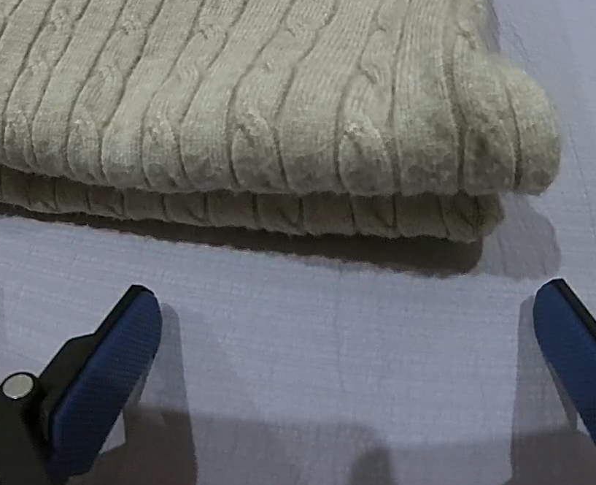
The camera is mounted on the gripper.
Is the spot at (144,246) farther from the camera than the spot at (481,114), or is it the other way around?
The spot at (144,246)
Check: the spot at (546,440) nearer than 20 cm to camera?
Yes
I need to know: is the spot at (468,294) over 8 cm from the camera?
Yes
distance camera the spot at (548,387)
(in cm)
Approx. 10.0 cm
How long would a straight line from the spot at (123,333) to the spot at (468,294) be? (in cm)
Approx. 8.7 cm
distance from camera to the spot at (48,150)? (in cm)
Approx. 11.6 cm
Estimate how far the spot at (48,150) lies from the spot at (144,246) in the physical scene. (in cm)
Approx. 4.1 cm
